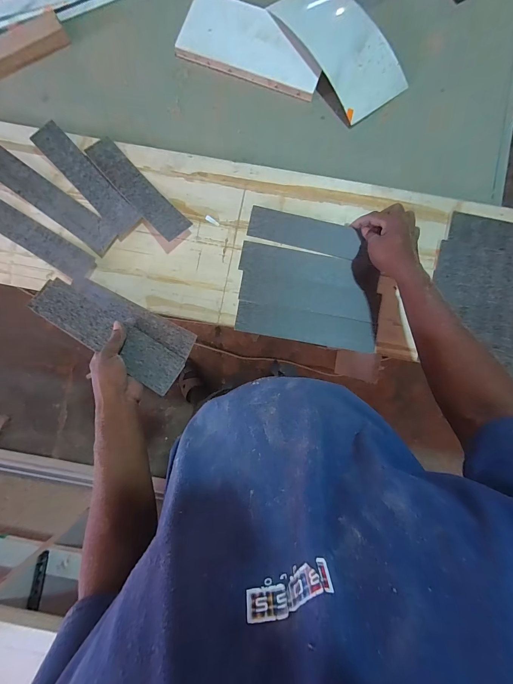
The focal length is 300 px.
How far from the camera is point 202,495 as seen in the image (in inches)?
9.84

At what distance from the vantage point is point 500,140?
0.570 metres

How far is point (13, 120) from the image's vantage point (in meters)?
0.585

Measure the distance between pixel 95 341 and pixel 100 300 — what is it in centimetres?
7.6

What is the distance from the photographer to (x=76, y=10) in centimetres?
61.1

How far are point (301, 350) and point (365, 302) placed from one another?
32.61 inches

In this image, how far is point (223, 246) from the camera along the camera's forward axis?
21.95 inches

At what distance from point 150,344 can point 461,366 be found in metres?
0.442

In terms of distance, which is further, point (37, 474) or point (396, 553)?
point (37, 474)

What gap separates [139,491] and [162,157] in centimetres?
58.9

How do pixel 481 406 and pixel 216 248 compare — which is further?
pixel 216 248

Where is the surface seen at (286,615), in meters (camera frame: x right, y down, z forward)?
(0.016, 0.150, 0.162)

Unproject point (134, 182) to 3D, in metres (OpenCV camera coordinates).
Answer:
(-0.235, -0.307, 0.570)

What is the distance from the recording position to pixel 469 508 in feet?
0.638

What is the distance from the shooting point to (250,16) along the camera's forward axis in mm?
586

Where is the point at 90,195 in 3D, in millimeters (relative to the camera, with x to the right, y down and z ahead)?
(-320, -282, 570)

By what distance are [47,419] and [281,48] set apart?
1.626m

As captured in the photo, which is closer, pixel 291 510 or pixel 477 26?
pixel 291 510

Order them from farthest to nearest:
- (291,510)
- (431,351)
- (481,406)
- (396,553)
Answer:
(431,351), (481,406), (291,510), (396,553)

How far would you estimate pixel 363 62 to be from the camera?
0.563m

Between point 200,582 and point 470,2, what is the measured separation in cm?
102.1

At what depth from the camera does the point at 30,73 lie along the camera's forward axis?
0.602 meters

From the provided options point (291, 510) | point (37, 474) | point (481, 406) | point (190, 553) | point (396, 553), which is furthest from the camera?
point (37, 474)
